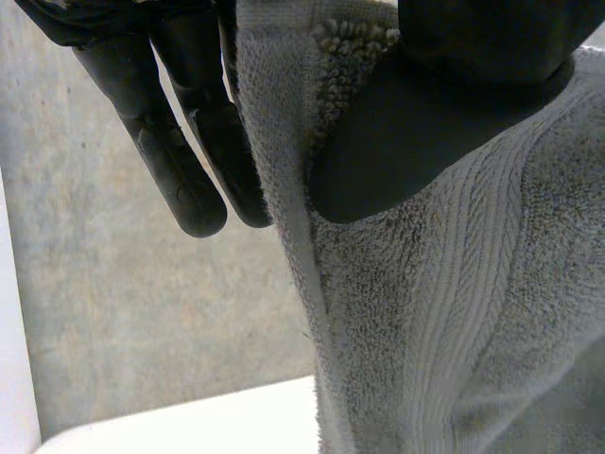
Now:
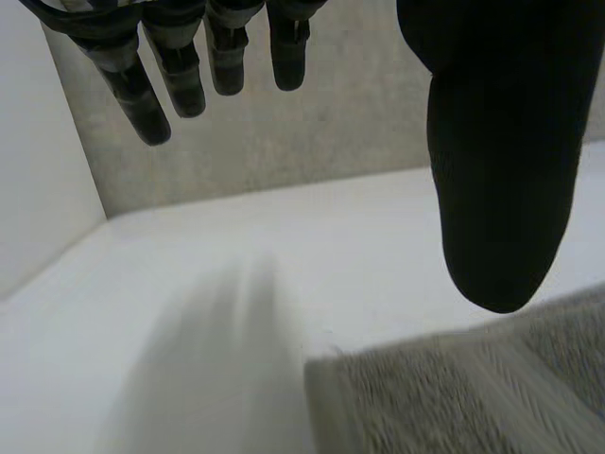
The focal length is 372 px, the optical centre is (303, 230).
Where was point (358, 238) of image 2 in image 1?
out of view
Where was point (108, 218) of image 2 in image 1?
[43, 440]
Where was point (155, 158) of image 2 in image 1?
[99, 375]
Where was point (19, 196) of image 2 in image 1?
out of view
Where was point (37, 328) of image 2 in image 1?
out of view
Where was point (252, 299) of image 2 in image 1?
out of view
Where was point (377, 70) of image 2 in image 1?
[294, 297]
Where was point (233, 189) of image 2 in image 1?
[170, 399]
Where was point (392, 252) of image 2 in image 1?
out of view
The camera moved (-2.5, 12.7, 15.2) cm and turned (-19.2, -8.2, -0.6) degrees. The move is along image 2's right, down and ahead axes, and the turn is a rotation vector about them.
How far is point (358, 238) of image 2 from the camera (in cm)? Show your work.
Same point in image 1: out of view, so can't triangulate
Depth ≈ 36.5 cm
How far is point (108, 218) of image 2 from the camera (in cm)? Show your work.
Same point in image 1: (43, 440)
Lens distortion: small
Without the rotation = (43, 440) rotated by (19.2, 8.2, 0.6) degrees = (137, 286)
Disparity in y = 286 - 218 = 68 px
Pixels from centre = 286 - 230 = 56 px
Depth = (focal length × move down - pixels from centre × move ahead) / disparity = (372 × 12.7 - 56 × 15.2) / 68 = (4724.4 - 851.2) / 68 = 3873.2 / 68 = 57.0 cm
